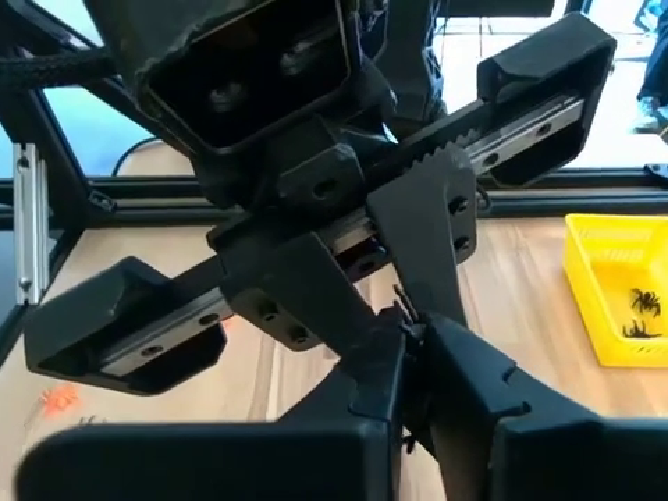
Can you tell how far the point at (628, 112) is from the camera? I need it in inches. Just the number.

88.9

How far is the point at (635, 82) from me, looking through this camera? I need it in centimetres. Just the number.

249.2

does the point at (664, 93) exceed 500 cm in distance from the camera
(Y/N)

N

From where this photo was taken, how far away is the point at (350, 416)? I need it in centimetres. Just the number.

6.0

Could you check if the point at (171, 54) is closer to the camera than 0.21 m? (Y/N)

Y

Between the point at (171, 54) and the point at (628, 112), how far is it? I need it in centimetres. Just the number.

278.2

